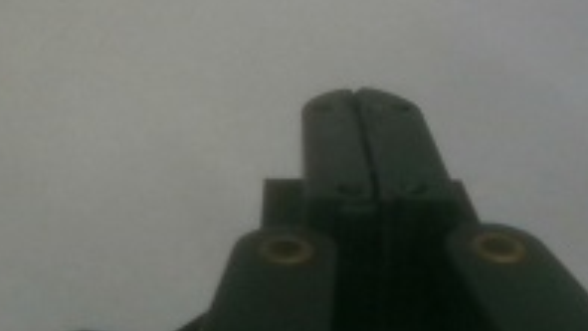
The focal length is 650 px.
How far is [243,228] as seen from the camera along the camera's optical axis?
0.185m

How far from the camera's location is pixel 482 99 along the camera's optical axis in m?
0.187

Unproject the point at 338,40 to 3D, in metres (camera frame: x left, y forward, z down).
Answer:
(-0.013, 0.192, -0.038)

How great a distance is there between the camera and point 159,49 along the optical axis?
7.64 inches

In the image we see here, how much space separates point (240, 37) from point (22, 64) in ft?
0.219

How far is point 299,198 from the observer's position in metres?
0.093

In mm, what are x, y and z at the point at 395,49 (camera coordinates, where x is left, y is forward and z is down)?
(-30, 191, -35)

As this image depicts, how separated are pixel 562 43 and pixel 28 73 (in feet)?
0.526

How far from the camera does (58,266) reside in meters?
0.185

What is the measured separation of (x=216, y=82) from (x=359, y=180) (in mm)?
111

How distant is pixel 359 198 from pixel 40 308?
130mm

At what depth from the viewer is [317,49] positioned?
0.192m

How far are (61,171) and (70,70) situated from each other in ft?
0.101

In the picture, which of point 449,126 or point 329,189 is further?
point 449,126

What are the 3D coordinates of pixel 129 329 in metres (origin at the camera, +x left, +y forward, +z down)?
(0.045, 0.182, 0.044)

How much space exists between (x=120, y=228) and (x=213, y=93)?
4.6 cm

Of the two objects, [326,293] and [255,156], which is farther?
[255,156]

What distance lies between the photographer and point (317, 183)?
0.290 ft

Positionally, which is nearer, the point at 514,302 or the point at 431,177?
the point at 514,302

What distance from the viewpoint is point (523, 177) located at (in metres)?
0.183

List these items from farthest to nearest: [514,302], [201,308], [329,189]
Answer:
[201,308] > [329,189] > [514,302]

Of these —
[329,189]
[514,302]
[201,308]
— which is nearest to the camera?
[514,302]

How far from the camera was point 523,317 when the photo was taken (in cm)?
6.4
